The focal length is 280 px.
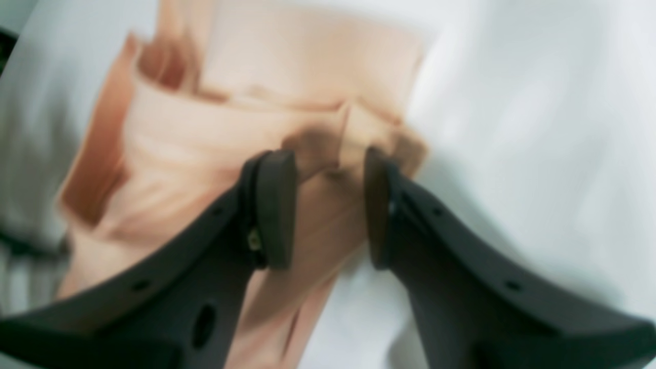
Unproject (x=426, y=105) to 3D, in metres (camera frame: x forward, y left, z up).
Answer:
(0.118, -0.041, 0.033)

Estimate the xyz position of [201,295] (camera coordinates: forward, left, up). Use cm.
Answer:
(6.7, 3.0, -2.6)

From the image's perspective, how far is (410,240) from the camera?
0.080m

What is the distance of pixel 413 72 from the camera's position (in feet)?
0.394

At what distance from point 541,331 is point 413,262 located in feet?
0.120

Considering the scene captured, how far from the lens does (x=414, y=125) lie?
0.116 m

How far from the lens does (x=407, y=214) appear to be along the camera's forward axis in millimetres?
80

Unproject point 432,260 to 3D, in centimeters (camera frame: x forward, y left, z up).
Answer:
(7.1, -2.6, -1.9)

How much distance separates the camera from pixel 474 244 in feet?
0.216

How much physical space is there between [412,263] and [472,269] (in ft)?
0.082

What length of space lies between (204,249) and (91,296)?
0.072ft

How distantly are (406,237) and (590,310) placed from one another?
4.1 cm

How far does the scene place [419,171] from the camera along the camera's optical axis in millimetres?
115

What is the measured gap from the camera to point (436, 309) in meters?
0.072

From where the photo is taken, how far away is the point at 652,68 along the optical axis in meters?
0.093

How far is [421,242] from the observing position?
0.075 m

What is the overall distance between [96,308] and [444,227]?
2.91 inches

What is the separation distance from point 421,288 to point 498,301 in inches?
1.12
